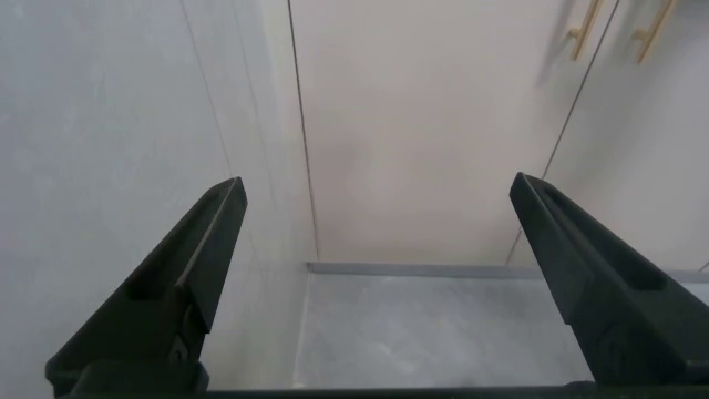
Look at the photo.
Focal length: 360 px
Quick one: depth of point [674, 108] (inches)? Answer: ~20.7 inches
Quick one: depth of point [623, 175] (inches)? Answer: ~24.2 inches
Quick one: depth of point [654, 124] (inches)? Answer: ~21.5 inches
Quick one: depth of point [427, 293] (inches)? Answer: ~32.5 inches
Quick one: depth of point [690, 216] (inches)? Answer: ~26.4 inches
